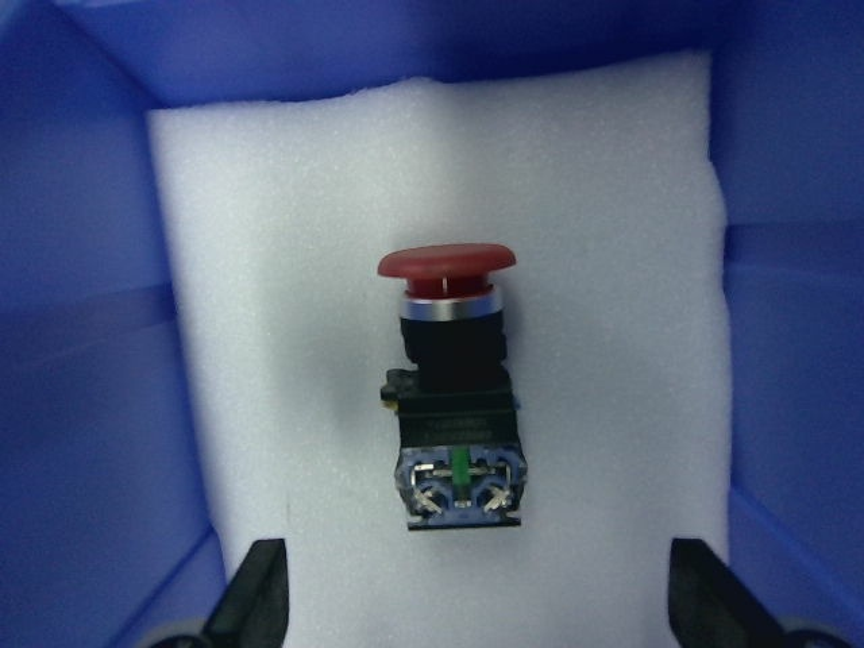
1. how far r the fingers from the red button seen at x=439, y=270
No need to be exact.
approx 0.07 m
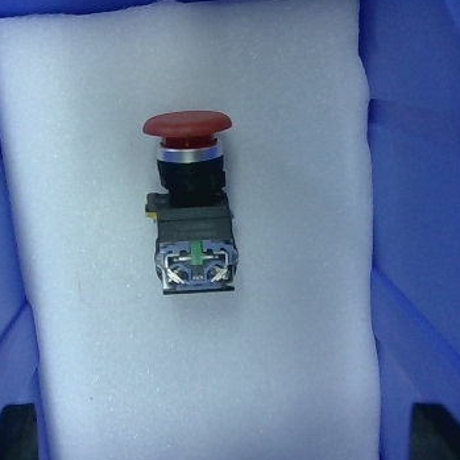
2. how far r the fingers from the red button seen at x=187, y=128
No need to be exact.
approx 0.12 m
